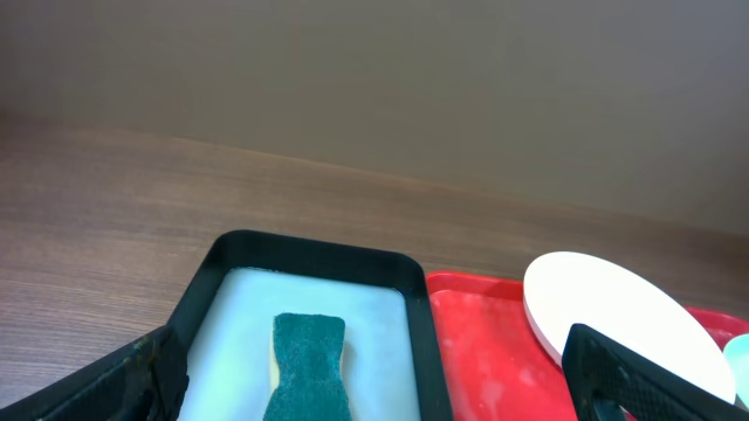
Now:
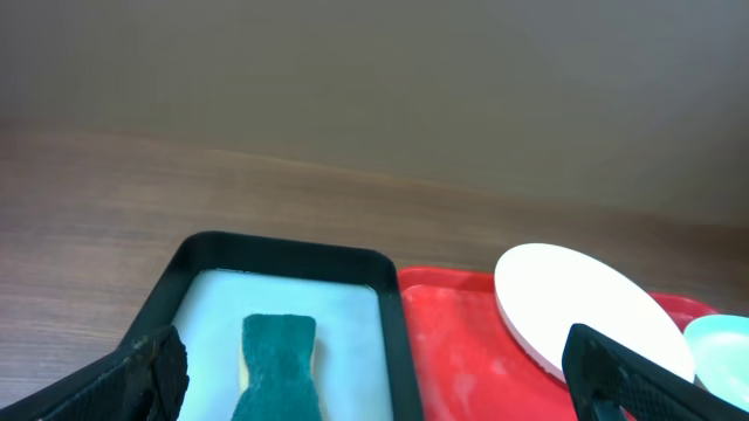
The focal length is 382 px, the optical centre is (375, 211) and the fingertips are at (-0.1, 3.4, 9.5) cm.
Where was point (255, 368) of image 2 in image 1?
[286, 367]
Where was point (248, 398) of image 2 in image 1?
[280, 395]
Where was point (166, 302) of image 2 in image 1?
[200, 298]
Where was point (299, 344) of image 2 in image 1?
[328, 344]
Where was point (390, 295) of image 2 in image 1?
[418, 299]
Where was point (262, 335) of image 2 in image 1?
[293, 333]
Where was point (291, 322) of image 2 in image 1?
[321, 322]
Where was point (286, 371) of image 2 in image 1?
[316, 371]
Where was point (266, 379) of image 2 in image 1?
[297, 378]
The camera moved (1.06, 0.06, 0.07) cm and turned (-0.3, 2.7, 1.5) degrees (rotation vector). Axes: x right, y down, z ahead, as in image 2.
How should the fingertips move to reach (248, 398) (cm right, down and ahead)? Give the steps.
Match in image 1: (280, 395)
Lens distortion: small
Corrected for the turn = (280, 395) rotated by (0.3, -2.7, -1.5) degrees = (266, 398)
Disparity in x = 266 − 248 = 18 px
Pixels from centre = 266 − 375 = -109 px
Depth = (focal length × move right − pixels from centre × move ahead) / disparity = (382 × 1.06 − (-109) × 0.07) / 18 = (404.92 − (-7.63)) / 18 = 412.55 / 18 = 22.9 cm
Right of the camera = (x − centre x) × depth / focal length = (248 − 375) × 22.9 / 382 = -7.6 cm
Down from the camera = (y − centre y) × depth / focal length = (398 − 211) × 22.9 / 382 = 11.2 cm
Offset = (right, down, depth) − fingertips = (-7.6, 11.2, 22.9) − (-0.1, 3.4, 9.5) = (-7.5, 7.8, 13.4) cm
Between the fingers? no
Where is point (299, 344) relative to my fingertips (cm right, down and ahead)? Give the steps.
Match in image 1: (328, 344)
Lens distortion: small, but the parallax is too slight for a reliable depth
Estimated depth ≈ 26.8 cm
Right of the camera = (x − centre x) × depth / focal length = (299 − 375) × 26.8 / 382 = -5.3 cm
Down from the camera = (y − centre y) × depth / focal length = (344 − 211) × 26.8 / 382 = 9.3 cm
Offset = (right, down, depth) − fingertips = (-5.3, 9.3, 26.8) − (-0.1, 3.4, 9.5) = (-5.2, 5.9, 17.3) cm
Between the fingers? no
